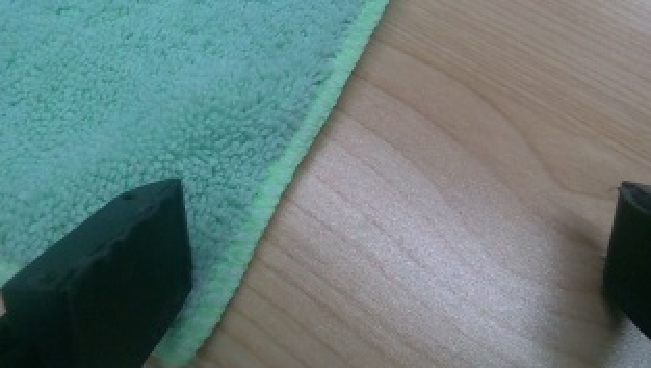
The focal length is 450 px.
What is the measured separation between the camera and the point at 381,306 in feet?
0.323

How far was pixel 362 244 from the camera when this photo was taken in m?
0.103

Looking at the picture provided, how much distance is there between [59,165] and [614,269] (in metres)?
0.116

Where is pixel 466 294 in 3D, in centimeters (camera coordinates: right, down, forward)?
(3.1, 2.4, 9.8)

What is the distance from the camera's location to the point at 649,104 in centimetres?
11.0

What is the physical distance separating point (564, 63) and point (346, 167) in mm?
66

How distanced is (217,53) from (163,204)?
0.046m

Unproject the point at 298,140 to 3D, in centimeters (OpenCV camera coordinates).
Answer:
(-0.6, -1.1, 11.3)

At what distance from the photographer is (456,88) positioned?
11.6 cm

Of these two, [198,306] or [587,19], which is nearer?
[198,306]

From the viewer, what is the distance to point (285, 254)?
0.104 m

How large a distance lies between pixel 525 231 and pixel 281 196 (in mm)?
57

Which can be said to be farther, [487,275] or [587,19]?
[587,19]

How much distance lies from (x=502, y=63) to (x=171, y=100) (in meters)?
0.084

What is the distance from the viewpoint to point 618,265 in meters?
0.079

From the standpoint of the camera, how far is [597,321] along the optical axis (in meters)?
0.094

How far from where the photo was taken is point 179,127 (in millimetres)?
102

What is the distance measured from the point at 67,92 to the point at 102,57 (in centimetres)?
1.2

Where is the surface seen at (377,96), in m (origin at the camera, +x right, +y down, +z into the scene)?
(0.014, -0.023, 0.116)

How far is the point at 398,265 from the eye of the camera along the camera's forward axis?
101 millimetres
